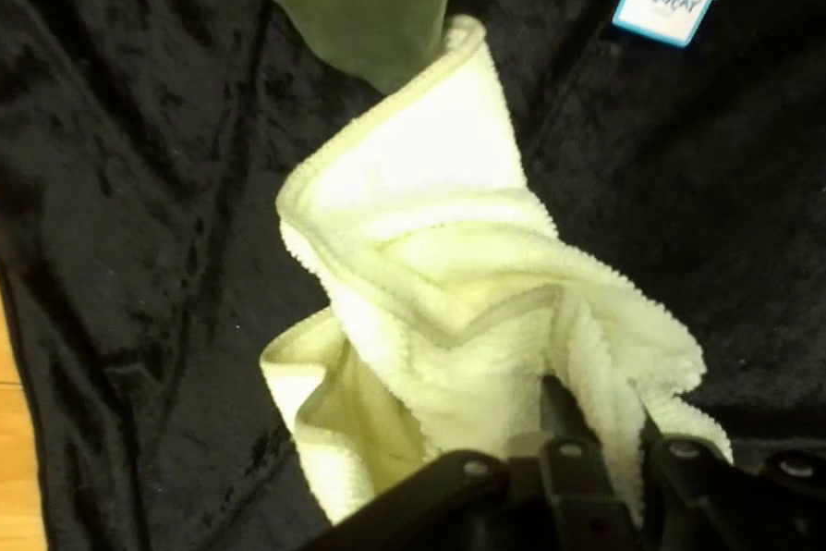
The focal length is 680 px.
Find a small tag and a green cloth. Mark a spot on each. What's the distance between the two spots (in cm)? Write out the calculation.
Small tag: at (666, 22), depth ≈ 26.1 cm
Green cloth: at (370, 31), depth ≈ 26.5 cm
Offset across the image ≈ 11.4 cm
Depth offset = 26.5 − 26.1 = 0.4 cm
Straight-line distance = √(offset across the image² + depth offset²) = √(11.4² + 0.4²) = 11.4 cm
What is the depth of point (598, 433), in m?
0.14
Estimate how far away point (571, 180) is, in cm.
28.6
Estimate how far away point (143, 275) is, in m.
0.31
